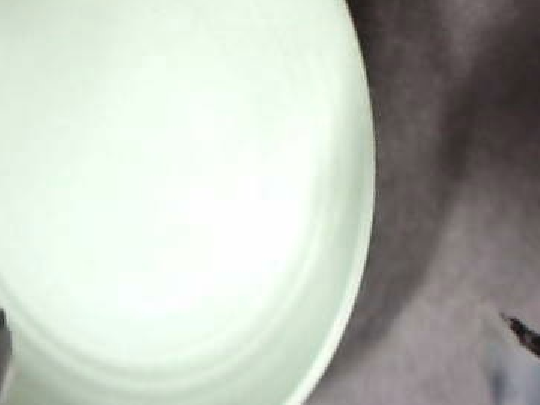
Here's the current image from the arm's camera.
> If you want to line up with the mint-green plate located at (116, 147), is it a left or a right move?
Left, judging by the image.
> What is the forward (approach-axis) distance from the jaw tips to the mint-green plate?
About 8.8 centimetres, forward only.
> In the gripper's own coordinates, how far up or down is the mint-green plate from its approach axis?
A correction of 1.0 centimetres up.
